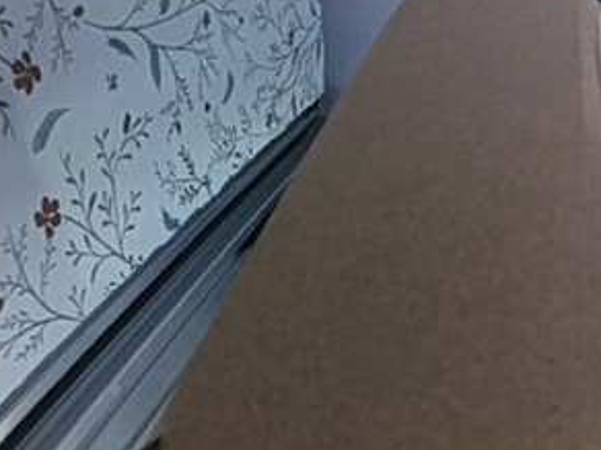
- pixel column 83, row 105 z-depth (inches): 12.5
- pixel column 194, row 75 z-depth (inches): 16.9
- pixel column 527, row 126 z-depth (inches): 4.7
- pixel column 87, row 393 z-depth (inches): 13.3
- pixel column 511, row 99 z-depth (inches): 5.0
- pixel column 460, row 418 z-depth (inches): 3.0
